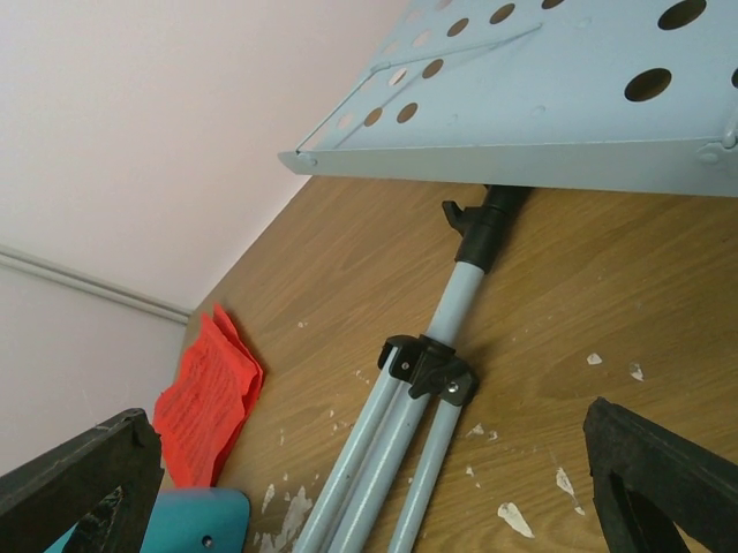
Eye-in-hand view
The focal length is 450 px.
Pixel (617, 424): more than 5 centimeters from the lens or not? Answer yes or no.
Yes
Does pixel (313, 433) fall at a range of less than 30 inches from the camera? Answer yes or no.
Yes
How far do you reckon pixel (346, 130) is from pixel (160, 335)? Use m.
I get 0.724 meters.
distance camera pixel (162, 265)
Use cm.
The camera is 85.2 centimeters from pixel (162, 265).
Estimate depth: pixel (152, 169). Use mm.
Close to 678 millimeters.
